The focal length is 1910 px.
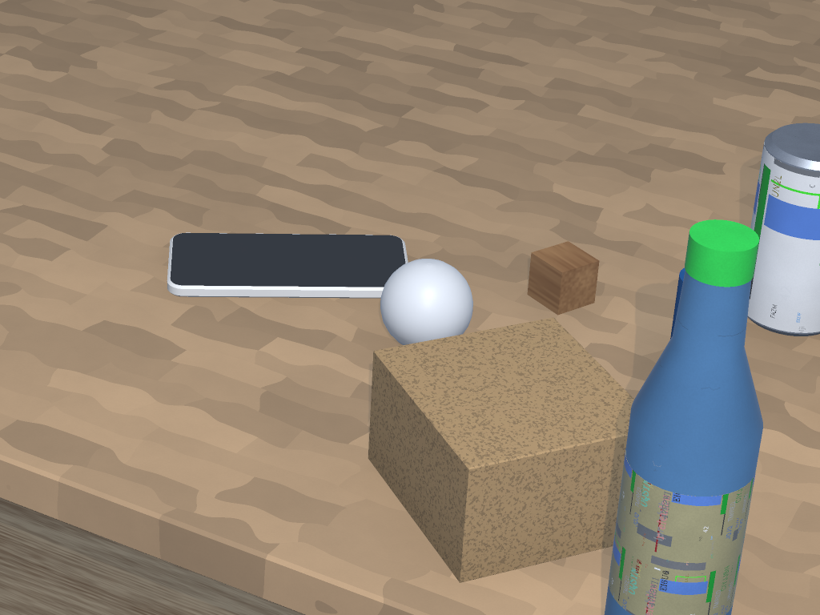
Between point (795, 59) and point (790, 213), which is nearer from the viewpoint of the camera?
point (790, 213)

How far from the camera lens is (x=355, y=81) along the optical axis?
153.6 centimetres

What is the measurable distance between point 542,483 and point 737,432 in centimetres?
14.8

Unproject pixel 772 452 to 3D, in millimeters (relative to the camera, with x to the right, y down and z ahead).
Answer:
(208, 83, 1098)

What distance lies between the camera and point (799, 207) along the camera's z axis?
1.168 metres

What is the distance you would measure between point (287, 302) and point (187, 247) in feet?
0.283

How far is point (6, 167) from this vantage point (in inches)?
53.80

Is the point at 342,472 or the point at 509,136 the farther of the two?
the point at 509,136

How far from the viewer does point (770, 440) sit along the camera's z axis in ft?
3.636

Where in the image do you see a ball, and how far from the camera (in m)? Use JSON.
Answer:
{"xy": [426, 302], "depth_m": 1.139}

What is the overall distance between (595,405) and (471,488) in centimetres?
9.1

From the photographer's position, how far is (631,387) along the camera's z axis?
3.779 ft

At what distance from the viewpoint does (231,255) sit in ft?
4.111

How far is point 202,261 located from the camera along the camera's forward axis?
1.243 meters

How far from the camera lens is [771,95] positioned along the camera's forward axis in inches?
61.20

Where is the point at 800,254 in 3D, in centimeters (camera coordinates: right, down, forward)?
(24.1, -3.3, 118.2)

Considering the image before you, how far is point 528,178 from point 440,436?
0.461 m

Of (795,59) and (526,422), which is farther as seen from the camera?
(795,59)

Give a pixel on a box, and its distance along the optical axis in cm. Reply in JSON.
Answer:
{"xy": [501, 444], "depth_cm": 96.1}
